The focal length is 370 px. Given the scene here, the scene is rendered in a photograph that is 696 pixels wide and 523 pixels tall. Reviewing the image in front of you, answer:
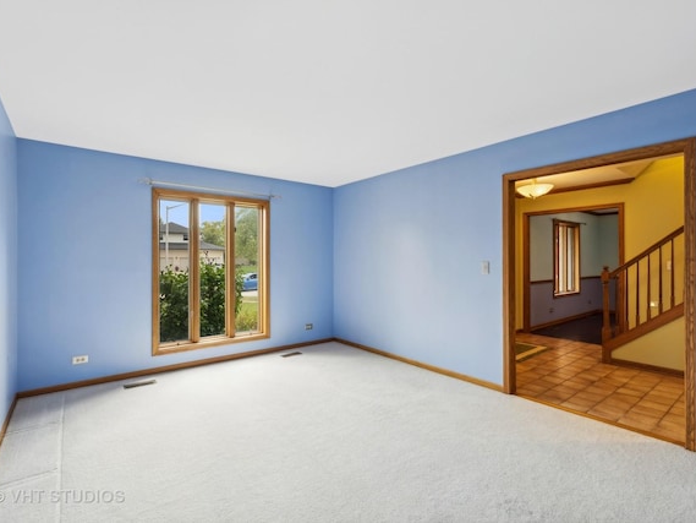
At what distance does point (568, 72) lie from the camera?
7.65 feet

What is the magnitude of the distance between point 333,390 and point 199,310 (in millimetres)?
2030

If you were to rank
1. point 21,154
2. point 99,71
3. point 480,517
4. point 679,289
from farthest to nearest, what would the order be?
point 679,289 > point 21,154 > point 99,71 > point 480,517

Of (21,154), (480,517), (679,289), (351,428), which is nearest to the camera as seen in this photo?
(480,517)

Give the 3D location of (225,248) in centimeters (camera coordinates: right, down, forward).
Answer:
(-161, -18, 480)

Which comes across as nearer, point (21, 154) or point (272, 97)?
point (272, 97)

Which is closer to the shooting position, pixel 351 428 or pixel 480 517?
pixel 480 517

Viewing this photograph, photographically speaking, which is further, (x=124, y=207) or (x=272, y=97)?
(x=124, y=207)

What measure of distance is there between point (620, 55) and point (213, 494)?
338 centimetres

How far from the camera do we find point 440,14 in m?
1.77

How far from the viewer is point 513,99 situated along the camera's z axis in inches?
107

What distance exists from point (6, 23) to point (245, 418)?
113 inches

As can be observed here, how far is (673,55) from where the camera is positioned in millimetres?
2135

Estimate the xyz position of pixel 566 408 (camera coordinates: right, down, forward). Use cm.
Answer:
(189, 127, 322)

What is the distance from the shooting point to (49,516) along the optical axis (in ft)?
6.08

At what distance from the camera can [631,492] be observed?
2.07 meters

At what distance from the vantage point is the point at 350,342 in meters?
5.49

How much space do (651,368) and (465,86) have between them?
4068 mm

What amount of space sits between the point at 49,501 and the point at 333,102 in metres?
3.00

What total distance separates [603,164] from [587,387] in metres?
2.19

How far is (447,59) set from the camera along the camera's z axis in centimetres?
217

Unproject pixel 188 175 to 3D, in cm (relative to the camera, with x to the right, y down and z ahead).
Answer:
(-190, -102, 436)

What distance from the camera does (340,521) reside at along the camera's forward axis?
72.2 inches
